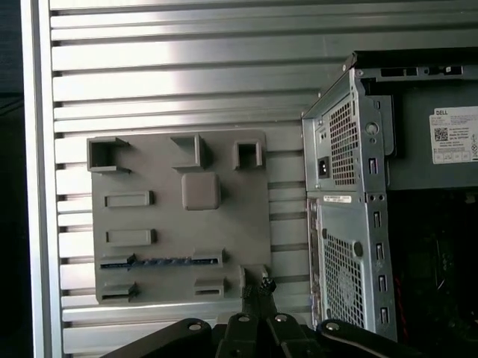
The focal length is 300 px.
The small grey fixture block at x=202, y=188: how wide?
29 millimetres.

What's the distance to the small grey fixture block at x=202, y=188 from the camera position?
230 millimetres.

